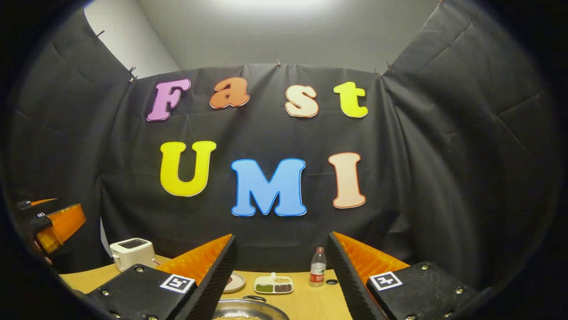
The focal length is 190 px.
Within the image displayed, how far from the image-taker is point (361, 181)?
84.9 centimetres

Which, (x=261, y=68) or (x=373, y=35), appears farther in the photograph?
(x=373, y=35)

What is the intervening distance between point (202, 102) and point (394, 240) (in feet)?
4.437

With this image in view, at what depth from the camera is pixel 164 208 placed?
0.789 m

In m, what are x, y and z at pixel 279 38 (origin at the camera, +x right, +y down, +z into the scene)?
(-0.039, -1.788, 1.887)

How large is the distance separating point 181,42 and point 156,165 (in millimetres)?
2169

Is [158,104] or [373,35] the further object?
[373,35]

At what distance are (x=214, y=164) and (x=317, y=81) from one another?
78.8cm

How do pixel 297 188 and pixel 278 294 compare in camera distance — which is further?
pixel 297 188

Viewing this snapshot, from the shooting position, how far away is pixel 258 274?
0.708 m

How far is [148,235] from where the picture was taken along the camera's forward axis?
0.745m

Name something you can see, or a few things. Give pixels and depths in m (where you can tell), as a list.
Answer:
- white toaster (132, 252)
- wooden table (318, 316)
- small plate (235, 281): 0.609 m
- bottle (317, 266): 0.604 m

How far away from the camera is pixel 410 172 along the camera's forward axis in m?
0.758

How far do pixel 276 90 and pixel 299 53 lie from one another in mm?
1747

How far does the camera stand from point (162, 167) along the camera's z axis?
829 millimetres

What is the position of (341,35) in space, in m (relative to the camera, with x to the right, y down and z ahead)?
(0.741, -1.770, 1.726)

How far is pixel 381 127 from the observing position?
916mm

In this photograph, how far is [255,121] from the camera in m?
0.911
